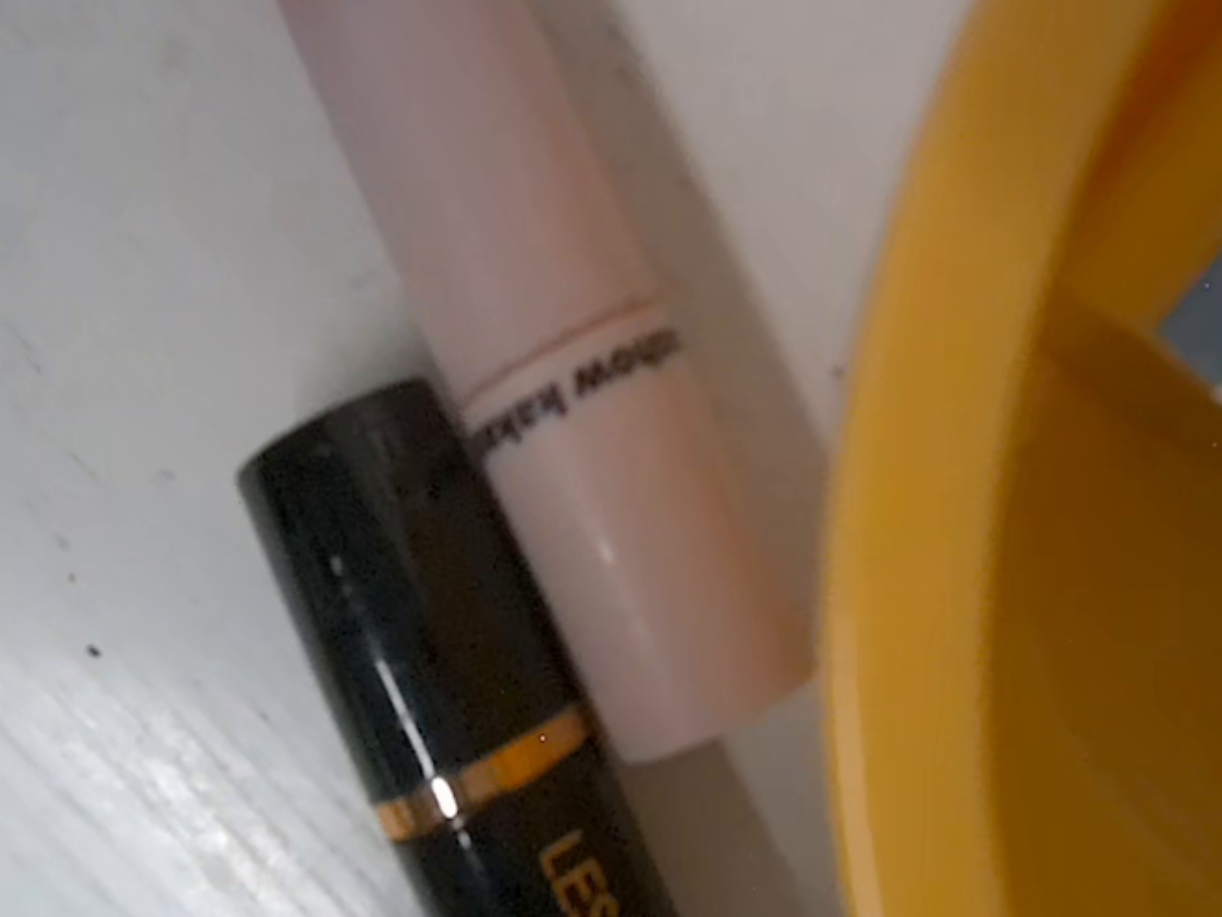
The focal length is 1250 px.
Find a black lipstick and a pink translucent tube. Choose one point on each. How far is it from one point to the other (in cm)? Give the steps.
Black lipstick: at (439, 658), depth ≈ 10.0 cm
Pink translucent tube: at (574, 395), depth ≈ 9.7 cm
Difference in the image plane ≈ 2.2 cm
Depth difference = 10.0 - 9.7 = 0.3 cm
Straight-line distance = √(difference in the image plane² + depth difference²) = √(2.2² + 0.3²) = 2.2 cm
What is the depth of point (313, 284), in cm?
11.4
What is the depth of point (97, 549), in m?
0.122
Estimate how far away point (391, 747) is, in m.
0.102
